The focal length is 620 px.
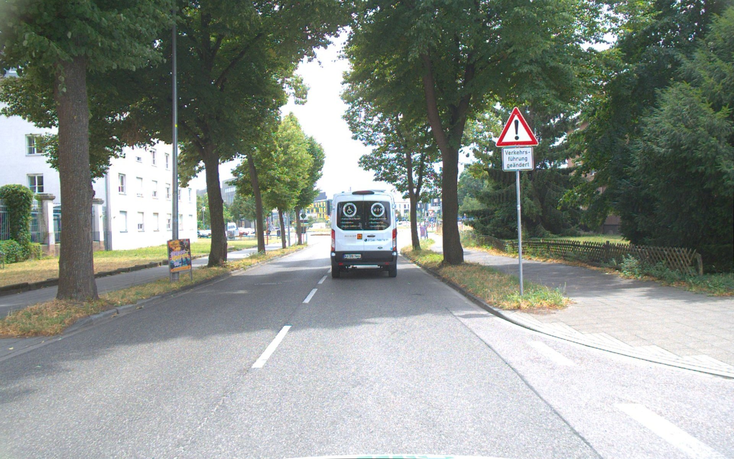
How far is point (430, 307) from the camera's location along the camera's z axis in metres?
11.9

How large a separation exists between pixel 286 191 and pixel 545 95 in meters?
27.1

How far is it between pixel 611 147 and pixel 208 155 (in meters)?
14.8

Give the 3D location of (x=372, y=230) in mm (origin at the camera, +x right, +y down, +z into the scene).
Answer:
(-1, 115, 17542)

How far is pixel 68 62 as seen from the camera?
33.6 ft

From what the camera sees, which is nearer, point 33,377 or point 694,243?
point 33,377

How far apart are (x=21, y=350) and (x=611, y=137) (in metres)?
19.5

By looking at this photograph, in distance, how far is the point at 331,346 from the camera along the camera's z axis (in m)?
8.00

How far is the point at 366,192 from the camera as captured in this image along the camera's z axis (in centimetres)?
1772

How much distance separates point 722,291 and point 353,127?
24.2 m

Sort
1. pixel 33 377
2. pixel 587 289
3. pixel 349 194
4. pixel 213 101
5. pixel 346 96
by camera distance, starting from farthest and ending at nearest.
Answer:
pixel 346 96
pixel 213 101
pixel 349 194
pixel 587 289
pixel 33 377

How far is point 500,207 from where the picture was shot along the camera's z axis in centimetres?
4425

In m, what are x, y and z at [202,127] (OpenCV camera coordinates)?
(-6.42, -3.55, 23.28)

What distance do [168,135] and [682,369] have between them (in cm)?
1918

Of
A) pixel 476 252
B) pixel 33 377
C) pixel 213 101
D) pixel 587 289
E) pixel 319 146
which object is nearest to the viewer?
pixel 33 377

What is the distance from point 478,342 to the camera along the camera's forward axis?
8176 mm

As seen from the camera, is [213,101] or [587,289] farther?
[213,101]

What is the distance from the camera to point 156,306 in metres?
13.3

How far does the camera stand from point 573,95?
18.7 metres

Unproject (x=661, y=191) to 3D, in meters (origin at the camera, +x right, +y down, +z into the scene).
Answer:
(6.85, -0.77, 14.65)

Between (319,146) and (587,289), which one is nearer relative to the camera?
(587,289)

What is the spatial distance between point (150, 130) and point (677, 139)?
54.9ft

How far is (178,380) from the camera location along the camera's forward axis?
246 inches
